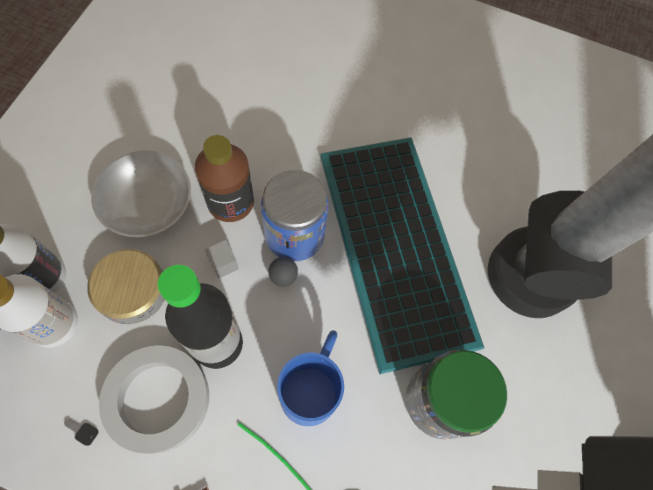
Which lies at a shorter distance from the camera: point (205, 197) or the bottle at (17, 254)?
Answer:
I'd say the bottle at (17, 254).
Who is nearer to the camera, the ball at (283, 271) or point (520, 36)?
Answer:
Pretty sure it's the ball at (283, 271).
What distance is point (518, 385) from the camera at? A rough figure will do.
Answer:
Somewhere near 63 cm.
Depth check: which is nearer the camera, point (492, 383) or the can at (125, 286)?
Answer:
Point (492, 383).
